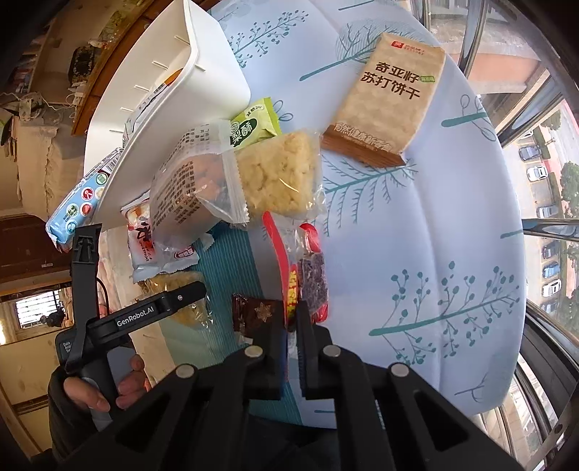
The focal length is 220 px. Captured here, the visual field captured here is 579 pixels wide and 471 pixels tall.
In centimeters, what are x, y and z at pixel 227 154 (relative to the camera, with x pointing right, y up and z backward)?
(-4.6, 7.0, -14.8)

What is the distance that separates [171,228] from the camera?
16.0cm

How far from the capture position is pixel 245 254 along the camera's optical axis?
7.96 inches

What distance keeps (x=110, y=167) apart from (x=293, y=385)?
1.110ft

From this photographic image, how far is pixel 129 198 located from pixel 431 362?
1.210ft

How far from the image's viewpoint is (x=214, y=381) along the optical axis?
66 mm

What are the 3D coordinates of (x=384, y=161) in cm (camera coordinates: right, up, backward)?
(6.4, 6.0, -13.3)

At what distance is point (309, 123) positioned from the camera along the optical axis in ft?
0.522

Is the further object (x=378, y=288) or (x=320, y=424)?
(x=320, y=424)

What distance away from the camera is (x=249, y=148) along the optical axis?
0.156 m

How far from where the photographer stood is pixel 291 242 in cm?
12.9

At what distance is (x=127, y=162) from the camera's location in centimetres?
15.8

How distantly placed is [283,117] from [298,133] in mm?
49

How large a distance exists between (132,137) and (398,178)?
0.701ft

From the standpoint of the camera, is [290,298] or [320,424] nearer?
[290,298]

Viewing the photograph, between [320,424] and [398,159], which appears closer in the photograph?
[398,159]

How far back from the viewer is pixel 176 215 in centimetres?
14.9

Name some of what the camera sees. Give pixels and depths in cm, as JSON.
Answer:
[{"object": "teal mat", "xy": [232, 254], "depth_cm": 21.0}, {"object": "red-trimmed snack wrapper", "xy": [290, 268], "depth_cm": 11.9}]
